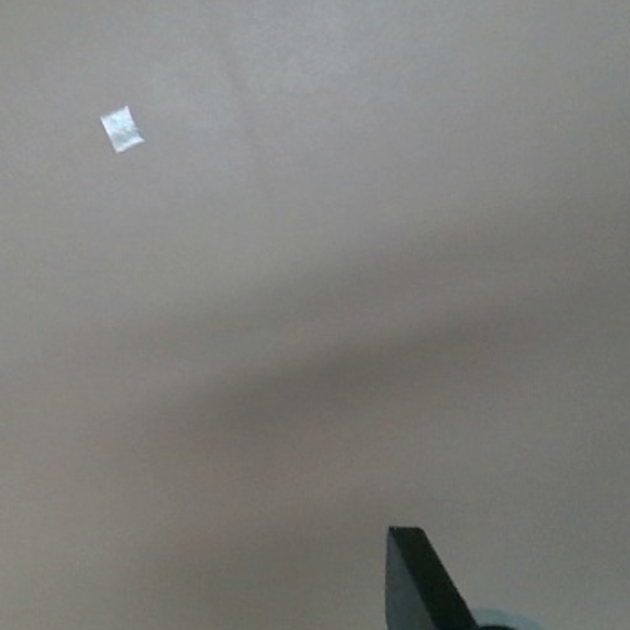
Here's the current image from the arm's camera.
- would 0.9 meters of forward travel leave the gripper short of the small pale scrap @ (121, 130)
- no
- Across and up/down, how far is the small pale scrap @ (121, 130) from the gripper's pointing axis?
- Go 7.1 centimeters to the left and 14.0 centimeters up.
